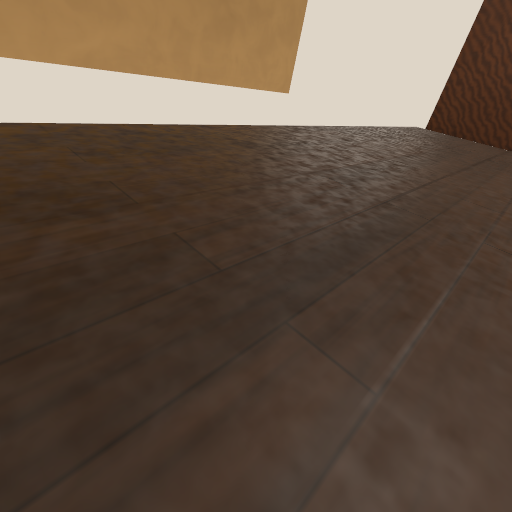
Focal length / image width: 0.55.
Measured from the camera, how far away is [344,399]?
0.984 ft

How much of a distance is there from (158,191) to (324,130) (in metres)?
1.517

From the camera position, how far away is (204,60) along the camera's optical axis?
3210 millimetres

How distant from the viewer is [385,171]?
1191mm

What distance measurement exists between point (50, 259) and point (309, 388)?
37.6cm

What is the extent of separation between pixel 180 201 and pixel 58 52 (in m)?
2.689

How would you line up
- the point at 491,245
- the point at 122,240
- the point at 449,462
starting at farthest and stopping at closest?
the point at 491,245
the point at 122,240
the point at 449,462

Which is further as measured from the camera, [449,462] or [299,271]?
[299,271]

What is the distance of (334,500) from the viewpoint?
0.742 feet

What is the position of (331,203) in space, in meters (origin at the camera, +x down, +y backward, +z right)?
(-0.139, -0.772, 0.200)

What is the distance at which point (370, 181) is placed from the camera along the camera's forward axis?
102.2cm

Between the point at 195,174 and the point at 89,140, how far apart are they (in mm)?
365

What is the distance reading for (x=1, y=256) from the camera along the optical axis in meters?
0.389

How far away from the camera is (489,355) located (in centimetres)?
39.1

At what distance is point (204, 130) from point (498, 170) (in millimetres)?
1711

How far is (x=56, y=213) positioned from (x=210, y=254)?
27.8 centimetres

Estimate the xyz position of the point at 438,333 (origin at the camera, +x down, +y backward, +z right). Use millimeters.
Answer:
(109, -411, 257)

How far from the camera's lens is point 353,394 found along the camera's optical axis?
30.6 cm

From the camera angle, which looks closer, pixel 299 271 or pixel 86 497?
pixel 86 497

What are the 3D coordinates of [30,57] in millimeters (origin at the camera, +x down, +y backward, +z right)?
(-1522, -2236, -1729)

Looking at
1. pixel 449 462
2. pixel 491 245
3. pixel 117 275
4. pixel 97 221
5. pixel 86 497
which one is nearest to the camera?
pixel 86 497

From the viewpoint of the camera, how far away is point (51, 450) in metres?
0.222
